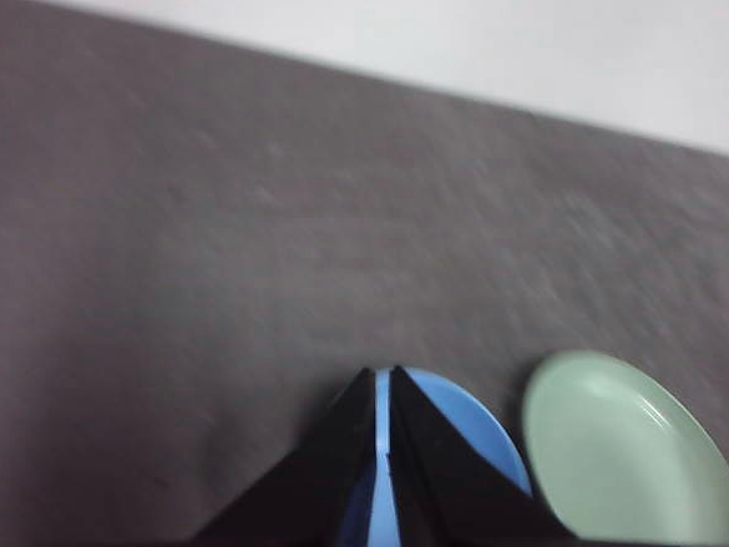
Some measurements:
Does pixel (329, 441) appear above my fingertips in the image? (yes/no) no
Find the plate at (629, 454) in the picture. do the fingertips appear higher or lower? higher
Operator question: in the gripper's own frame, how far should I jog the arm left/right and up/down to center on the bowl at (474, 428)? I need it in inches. 2.4 in right, 7.0 in down
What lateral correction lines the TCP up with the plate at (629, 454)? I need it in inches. 8.1 in right
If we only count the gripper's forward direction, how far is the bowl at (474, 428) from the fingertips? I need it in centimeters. 21.2 cm
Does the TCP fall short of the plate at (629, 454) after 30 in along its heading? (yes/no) no
